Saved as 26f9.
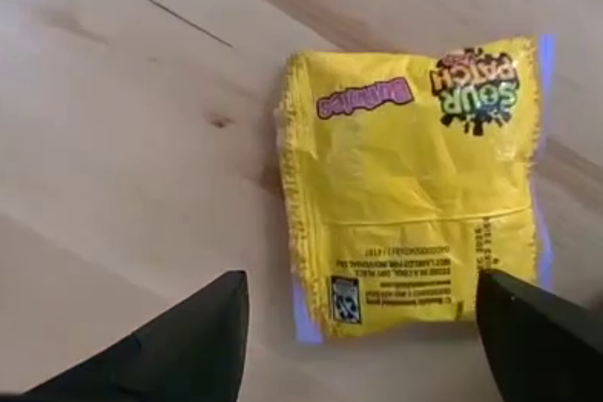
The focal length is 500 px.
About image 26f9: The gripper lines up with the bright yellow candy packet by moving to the right.
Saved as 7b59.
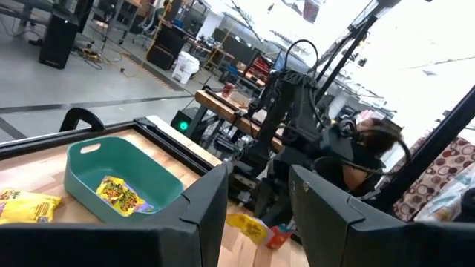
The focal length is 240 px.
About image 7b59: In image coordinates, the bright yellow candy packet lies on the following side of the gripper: left.
